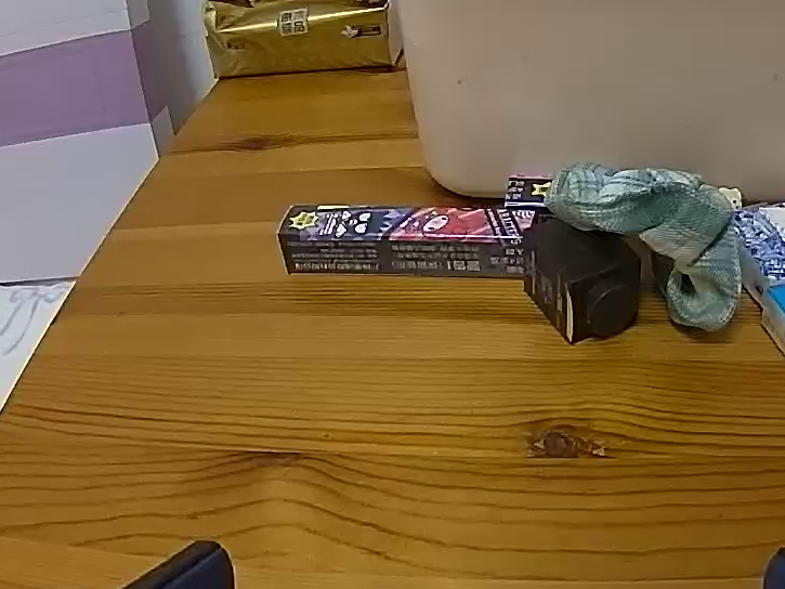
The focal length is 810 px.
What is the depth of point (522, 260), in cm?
32.7
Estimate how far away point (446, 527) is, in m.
0.260
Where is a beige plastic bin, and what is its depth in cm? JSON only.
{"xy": [696, 53], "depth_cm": 30.9}
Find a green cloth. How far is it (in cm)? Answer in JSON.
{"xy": [664, 226], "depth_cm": 27.6}
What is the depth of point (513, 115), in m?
0.343
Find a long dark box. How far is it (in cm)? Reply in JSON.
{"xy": [398, 239], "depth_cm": 33.7}
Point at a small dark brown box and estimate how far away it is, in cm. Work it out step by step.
Pixel: (583, 297)
Edge pixels: (523, 268), (640, 303)
Apparent size = sqrt((640 - 523)^2 + (303 - 268)^2) = 122 px
True size ≈ 4.9 cm
Depth = focal length * true size / apparent size = 810 * 4.9 / 122 = 32.5 cm
